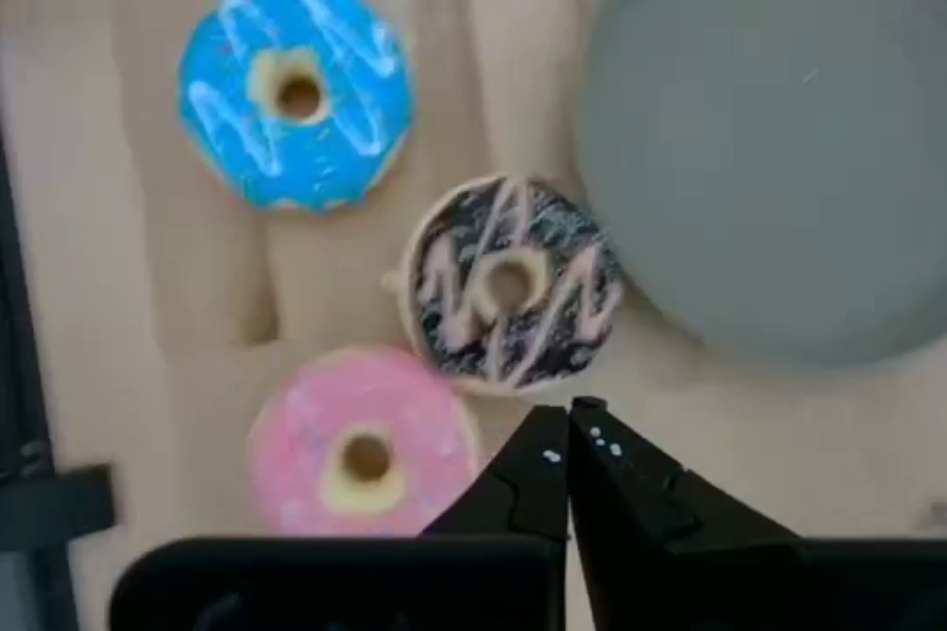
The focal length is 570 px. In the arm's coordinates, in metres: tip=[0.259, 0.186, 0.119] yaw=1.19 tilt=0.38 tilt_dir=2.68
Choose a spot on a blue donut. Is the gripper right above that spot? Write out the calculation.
Blue donut: pixel (297, 159)
Going straight down, the gripper lands at: (531, 375)
Error right in the picture ~ -0.082 m
Error up in the picture ~ 0.075 m
Picture right, in the arm's axes = (cos(yaw), sin(yaw)) = (cos(1.19), sin(1.19)) = (0.372, 0.928)
Picture up, in the arm's axes = (-sin(yaw), cos(yaw)) = (-0.928, 0.372)
Move = error right * picture right + error up * picture up = -0.082 * (0.372, 0.928) + 0.075 * (-0.928, 0.372) = (-0.100, -0.048) m
Target = tip + move = (0.259, 0.186) + (-0.100, -0.048) = (0.159, 0.138) m
Length of the move = sqrt((-0.100)**2 + (-0.048)**2) = 0.111 m
Lined up (within 0.02 m)? 0.111 >= 0.02, so no
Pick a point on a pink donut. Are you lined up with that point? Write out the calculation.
Pink donut: pixel (363, 433)
Going straight down, the gripper lands at: (531, 375)
Error right in the picture ~ -0.060 m
Error up in the picture ~ -0.021 m
Picture right, in the arm's axes = (cos(yaw), sin(yaw)) = (cos(1.19), sin(1.19)) = (0.372, 0.928)
Picture up, in the arm's axes = (-sin(yaw), cos(yaw)) = (-0.928, 0.372)
Move = error right * picture right + error up * picture up = -0.060 * (0.372, 0.928) + (-0.021) * (-0.928, 0.372) = (-0.003, -0.063) m
Target = tip + move = (0.259, 0.186) + (-0.003, -0.063) = (0.256, 0.123) m
Length of the move = sqrt((-0.003)**2 + (-0.063)**2) = 0.063 m
Lined up (within 0.02 m)? 0.063 >= 0.02, so no
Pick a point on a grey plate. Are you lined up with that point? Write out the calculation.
Grey plate: pixel (818, 135)
Going straight down, the gripper lands at: (531, 375)
Error right in the picture ~ 0.121 m
Error up in the picture ~ 0.097 m
Picture right, in the arm's axes = (cos(yaw), sin(yaw)) = (cos(1.19), sin(1.19)) = (0.372, 0.928)
Picture up, in the arm's axes = (-sin(yaw), cos(yaw)) = (-0.928, 0.372)
Move = error right * picture right + error up * picture up = 0.121 * (0.372, 0.928) + 0.097 * (-0.928, 0.372) = (-0.045, 0.148) m
Target = tip + move = (0.259, 0.186) + (-0.045, 0.148) = (0.214, 0.334) m
Length of the move = sqrt((-0.045)**2 + 0.148**2) = 0.155 m
Lined up (within 0.02 m)? 0.155 >= 0.02, so no
